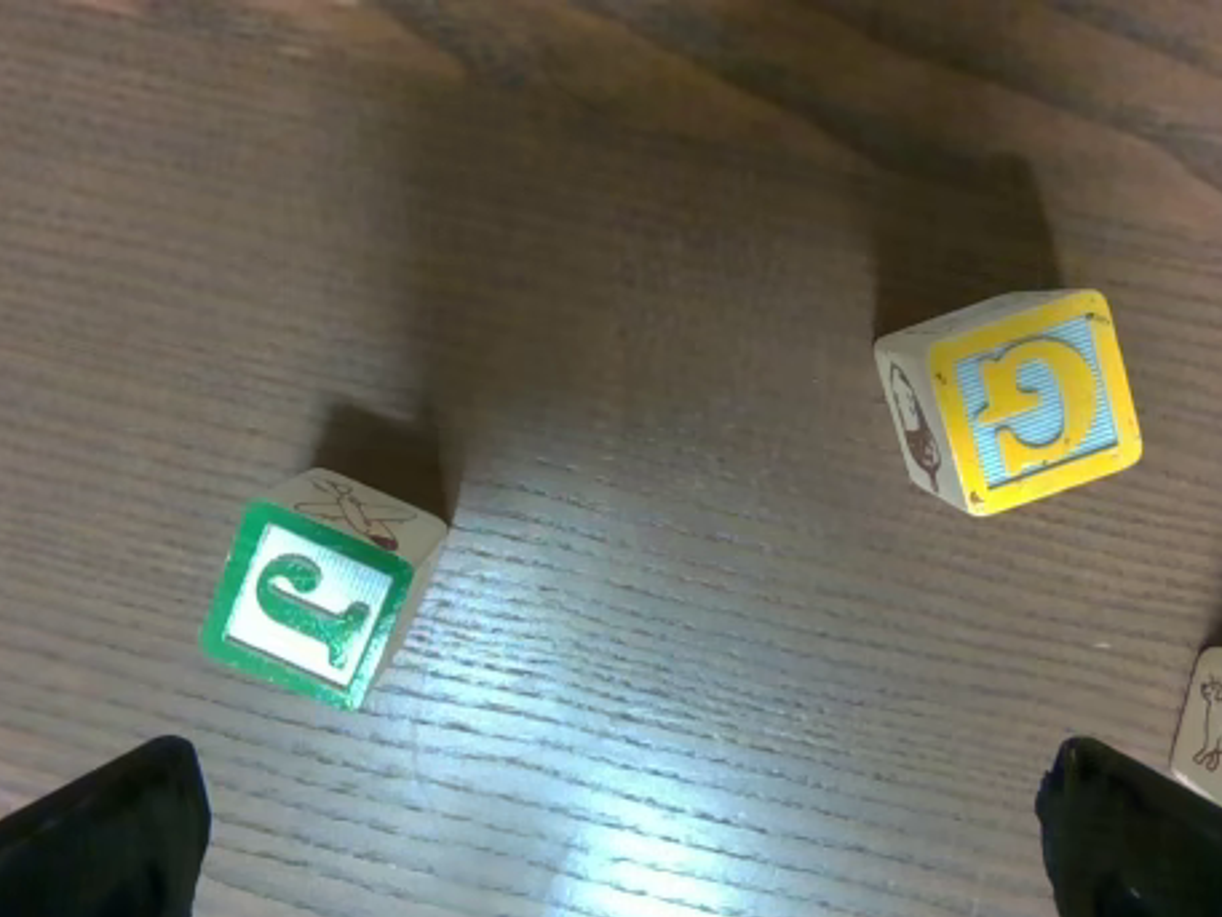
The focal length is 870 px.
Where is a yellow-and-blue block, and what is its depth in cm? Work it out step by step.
Location: (1009, 402)
Endpoints: (898, 434), (1124, 368)
Size in the image = √((1124 - 898)² + (434 - 368)²) = 235 px
Physical size ≈ 3.8 cm
Depth = focal length × physical size / size in the image = 870 × 3.8 / 235 = 14.1 cm
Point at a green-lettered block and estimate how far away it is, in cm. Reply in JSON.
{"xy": [311, 605], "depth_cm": 14.5}
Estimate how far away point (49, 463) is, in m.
0.173
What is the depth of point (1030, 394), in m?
0.139
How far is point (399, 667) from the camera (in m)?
0.180
